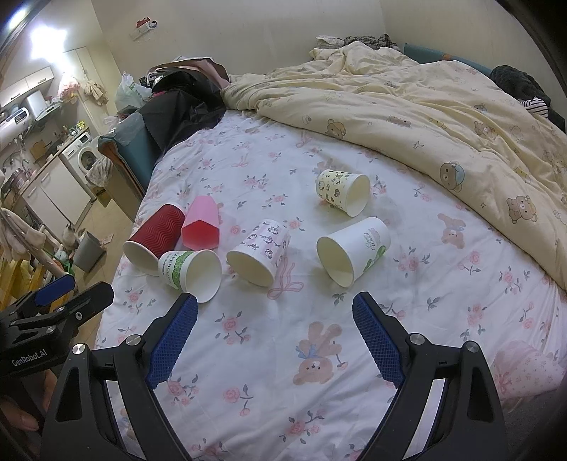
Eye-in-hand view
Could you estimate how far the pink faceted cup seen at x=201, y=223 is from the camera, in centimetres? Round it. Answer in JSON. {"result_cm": 32}
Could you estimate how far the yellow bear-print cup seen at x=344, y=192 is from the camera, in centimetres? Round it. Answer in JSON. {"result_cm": 30}
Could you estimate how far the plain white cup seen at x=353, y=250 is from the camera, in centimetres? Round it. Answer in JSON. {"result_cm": 23}
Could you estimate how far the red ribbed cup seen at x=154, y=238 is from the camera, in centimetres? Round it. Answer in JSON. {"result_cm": 32}
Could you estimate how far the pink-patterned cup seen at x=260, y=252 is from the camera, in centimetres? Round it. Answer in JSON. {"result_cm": 26}
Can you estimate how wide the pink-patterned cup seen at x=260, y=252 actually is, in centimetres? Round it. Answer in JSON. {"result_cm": 6}
